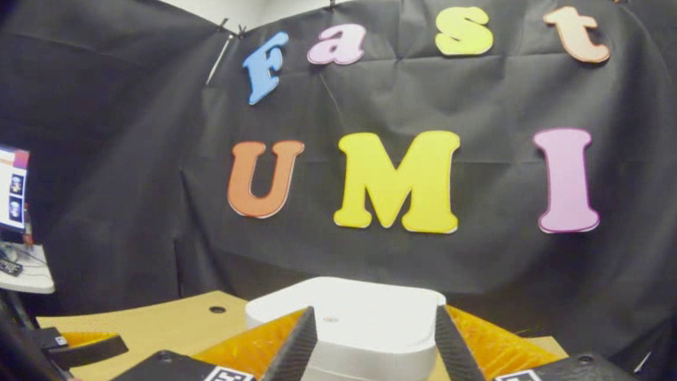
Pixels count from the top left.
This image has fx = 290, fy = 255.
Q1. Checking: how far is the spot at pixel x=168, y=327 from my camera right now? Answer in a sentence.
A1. The z-distance from the camera to the spot at pixel x=168, y=327 is 24.0 inches.

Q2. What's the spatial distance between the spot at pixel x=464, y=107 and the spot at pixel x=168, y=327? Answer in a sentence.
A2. distance from the spot at pixel x=464, y=107 to the spot at pixel x=168, y=327 is roughly 43.6 inches

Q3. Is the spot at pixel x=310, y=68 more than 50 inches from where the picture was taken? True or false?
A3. false

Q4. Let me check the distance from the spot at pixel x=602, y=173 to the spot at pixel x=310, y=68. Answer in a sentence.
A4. The segment joining the spot at pixel x=602, y=173 and the spot at pixel x=310, y=68 has a length of 40.3 inches.

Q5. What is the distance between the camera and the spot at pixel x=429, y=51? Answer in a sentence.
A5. The z-distance from the camera to the spot at pixel x=429, y=51 is 30.0 inches.

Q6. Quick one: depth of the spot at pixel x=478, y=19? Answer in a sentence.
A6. The estimated depth of the spot at pixel x=478, y=19 from the camera is 27.0 inches.

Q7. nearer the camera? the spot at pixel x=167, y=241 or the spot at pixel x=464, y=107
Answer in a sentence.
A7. From the camera's viewpoint, the closer of the spot at pixel x=167, y=241 and the spot at pixel x=464, y=107 is the spot at pixel x=464, y=107.

